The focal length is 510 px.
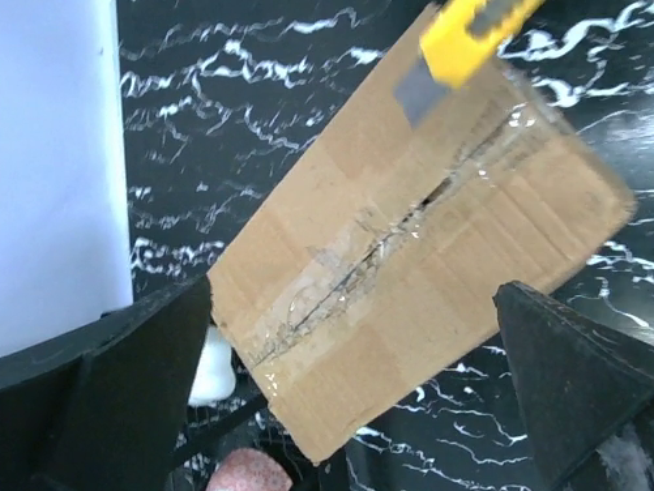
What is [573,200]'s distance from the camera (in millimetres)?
233

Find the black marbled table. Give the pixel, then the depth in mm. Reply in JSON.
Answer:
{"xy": [266, 39], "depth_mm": 526}

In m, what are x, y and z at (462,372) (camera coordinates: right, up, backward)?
(0.124, -0.115, -0.459)

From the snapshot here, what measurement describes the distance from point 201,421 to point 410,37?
536 millimetres

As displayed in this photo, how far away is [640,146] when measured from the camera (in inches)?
14.35

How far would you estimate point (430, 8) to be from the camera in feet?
0.845

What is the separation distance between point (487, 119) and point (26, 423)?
23.1 centimetres

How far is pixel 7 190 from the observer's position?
56.4 cm

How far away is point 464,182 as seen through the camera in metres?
0.260

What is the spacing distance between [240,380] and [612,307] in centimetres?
40.2

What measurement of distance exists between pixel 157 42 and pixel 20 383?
2.019ft

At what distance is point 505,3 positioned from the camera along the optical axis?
0.151 m

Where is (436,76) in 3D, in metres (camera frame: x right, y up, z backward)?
(0.038, 0.058, -0.170)

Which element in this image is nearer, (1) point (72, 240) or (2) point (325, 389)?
(2) point (325, 389)

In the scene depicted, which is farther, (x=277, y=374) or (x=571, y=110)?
(x=571, y=110)

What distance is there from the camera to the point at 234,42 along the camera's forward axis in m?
0.548

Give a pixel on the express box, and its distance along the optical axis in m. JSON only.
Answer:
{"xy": [422, 263], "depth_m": 0.278}

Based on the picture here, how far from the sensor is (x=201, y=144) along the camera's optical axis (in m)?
0.589

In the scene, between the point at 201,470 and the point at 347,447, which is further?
the point at 201,470
